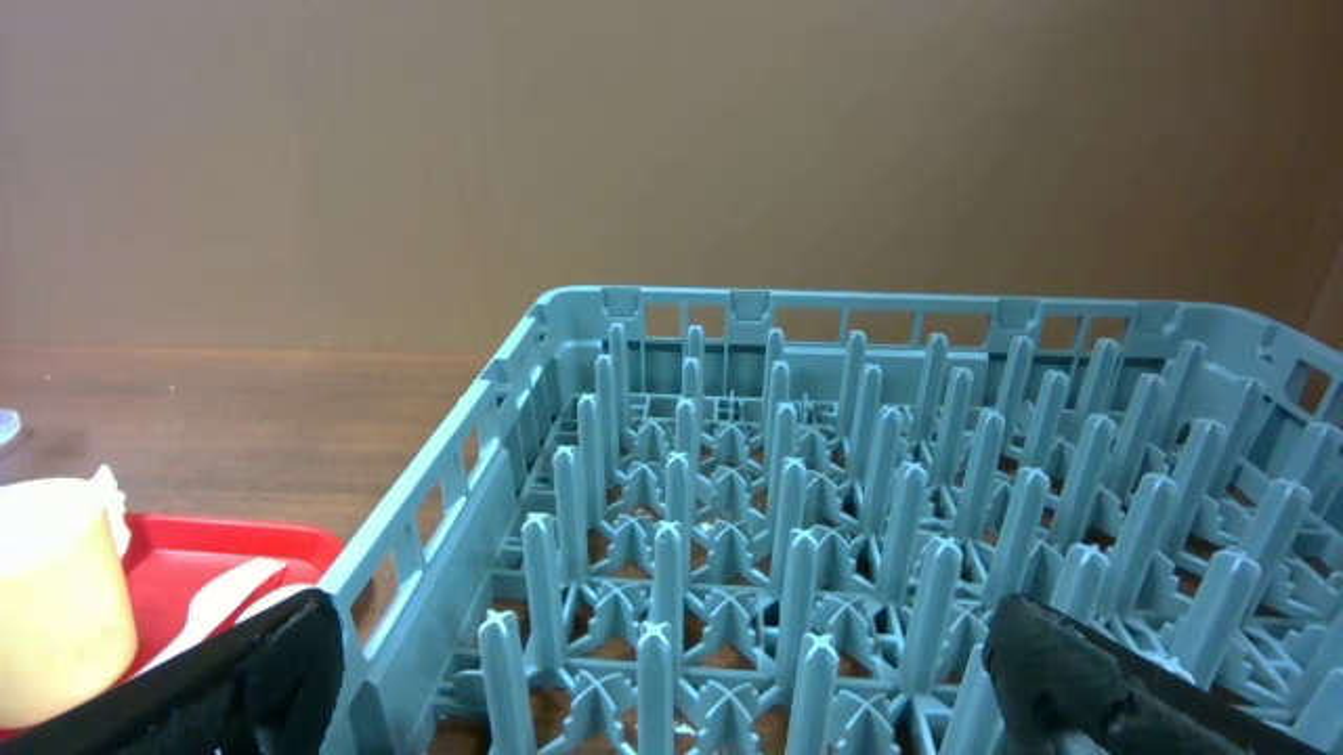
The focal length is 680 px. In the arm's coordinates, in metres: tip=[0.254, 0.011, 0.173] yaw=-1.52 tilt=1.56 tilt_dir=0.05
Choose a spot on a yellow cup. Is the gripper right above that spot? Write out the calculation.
Yellow cup: at (68, 621)
Spot straight below the gripper: below the image
Error right in the image ≈ -0.245 m
Error up in the image ≈ 0.134 m
Image right, in the arm's axes = (cos(yaw), sin(yaw)) = (cos(-1.52), sin(-1.52)) = (0.051, -0.999)
Image up, in the arm's axes = (-sin(yaw), cos(yaw)) = (0.999, 0.051)
Move = error right × image right + error up × image up = -0.245 × (0.051, -0.999) + 0.134 × (0.999, 0.051) = (0.121, 0.252) m
Target = tip + move = (0.254, 0.011) + (0.121, 0.252) = (0.375, 0.263) m
Distance to move = √(0.121² + 0.252²) = 0.280 m
Lined up (within 0.02 m)? 0.280 ≥ 0.02, so no
